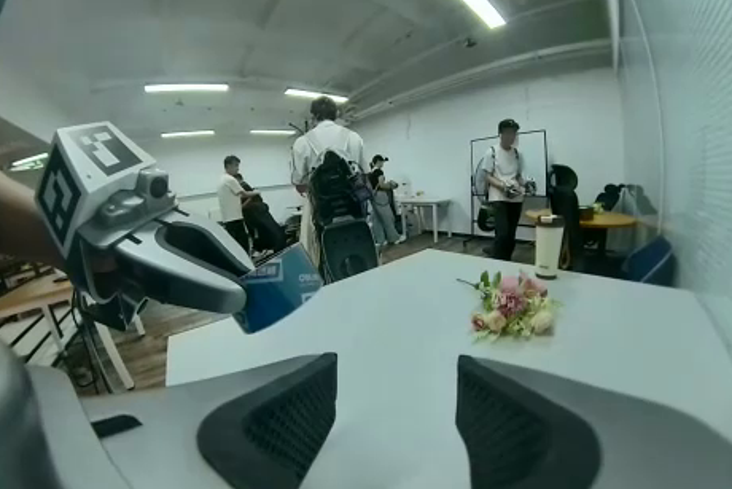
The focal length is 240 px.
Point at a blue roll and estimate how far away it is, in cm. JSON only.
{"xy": [277, 287], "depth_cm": 17.3}
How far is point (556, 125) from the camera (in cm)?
276.9
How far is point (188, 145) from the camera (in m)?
4.70
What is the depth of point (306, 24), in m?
2.71
